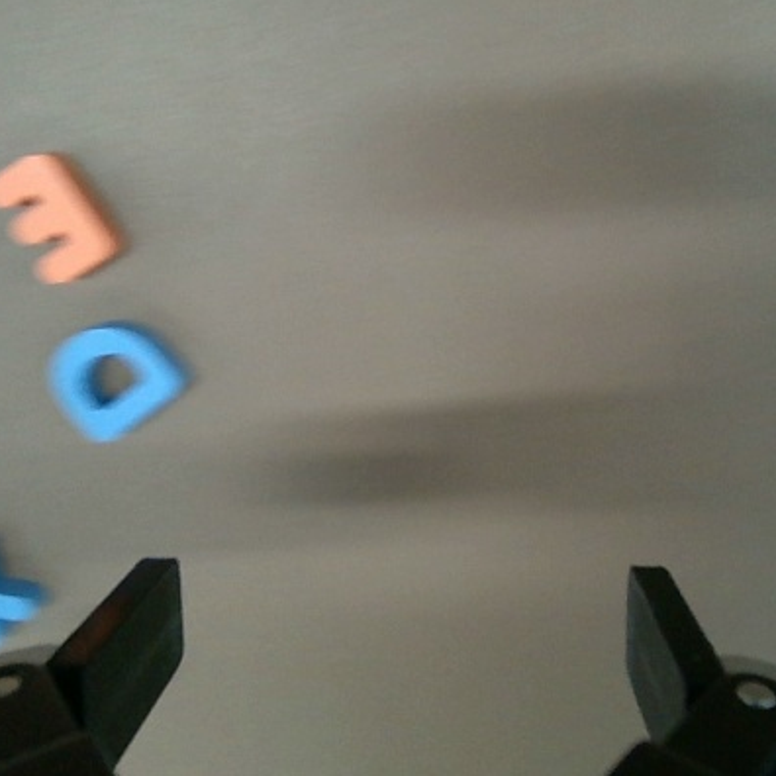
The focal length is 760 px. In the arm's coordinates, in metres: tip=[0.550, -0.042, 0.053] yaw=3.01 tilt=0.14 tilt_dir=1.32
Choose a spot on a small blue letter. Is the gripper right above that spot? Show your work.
Small blue letter: at (100, 414)
Where the gripper would land: (421, 477)
Gap right in the picture ≈ -0.090 m
Gap up in the picture ≈ 0.023 m
Picture right, in the arm's axes = (cos(yaw), sin(yaw)) = (cos(3.01), sin(3.01)) = (-0.991, 0.131)
Picture up, in the arm's axes = (-sin(yaw), cos(yaw)) = (-0.131, -0.991)
Move = gap right · picture right + gap up · picture up = -0.090 · (-0.991, 0.131) + 0.023 · (-0.131, -0.991) = (0.086, -0.035) m
New position = tip + move = (0.550, -0.042) + (0.086, -0.035) = (0.636, -0.077) m
Length of the move = √(0.086² + (-0.035)²) = 0.093 m
Lined up (within 0.02 m)? 0.093 ≥ 0.02, so no
